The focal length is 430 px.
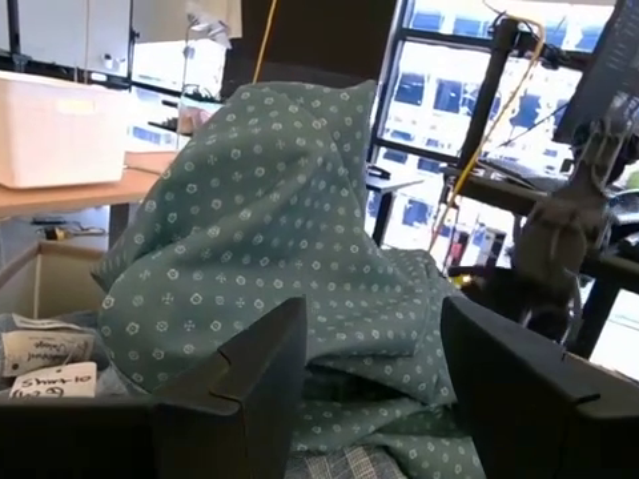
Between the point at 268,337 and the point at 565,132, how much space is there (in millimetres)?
1120

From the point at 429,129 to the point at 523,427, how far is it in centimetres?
346.7

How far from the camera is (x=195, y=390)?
0.061 metres

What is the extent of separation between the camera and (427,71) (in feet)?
10.604

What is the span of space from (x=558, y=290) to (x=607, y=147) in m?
0.240

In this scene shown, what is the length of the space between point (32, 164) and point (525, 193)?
1108 mm

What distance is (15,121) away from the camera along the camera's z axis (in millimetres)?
827

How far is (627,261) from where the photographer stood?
100.3 cm

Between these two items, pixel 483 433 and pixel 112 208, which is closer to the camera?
pixel 483 433

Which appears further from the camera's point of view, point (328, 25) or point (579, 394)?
point (328, 25)

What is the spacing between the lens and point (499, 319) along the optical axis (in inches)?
3.40

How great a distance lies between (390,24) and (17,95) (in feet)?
9.378

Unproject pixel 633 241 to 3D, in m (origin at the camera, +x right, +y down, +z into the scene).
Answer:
(0.769, 0.005, 1.032)

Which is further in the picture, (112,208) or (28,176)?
(112,208)

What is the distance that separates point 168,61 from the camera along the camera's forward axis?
3.840 metres

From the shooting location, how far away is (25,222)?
2.606 metres

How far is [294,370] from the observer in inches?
3.45

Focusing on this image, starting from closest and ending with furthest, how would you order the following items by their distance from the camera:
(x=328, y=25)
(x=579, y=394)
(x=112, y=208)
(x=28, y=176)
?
(x=579, y=394), (x=28, y=176), (x=112, y=208), (x=328, y=25)

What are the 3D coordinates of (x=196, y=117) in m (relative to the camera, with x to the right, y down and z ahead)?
(-0.697, -0.689, 2.451)

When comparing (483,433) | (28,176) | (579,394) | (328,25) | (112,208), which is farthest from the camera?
(328,25)

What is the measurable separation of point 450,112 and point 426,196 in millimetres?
652

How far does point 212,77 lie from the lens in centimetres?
368.4

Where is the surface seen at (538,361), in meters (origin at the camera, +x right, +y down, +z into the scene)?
(0.035, 0.020, 0.068)
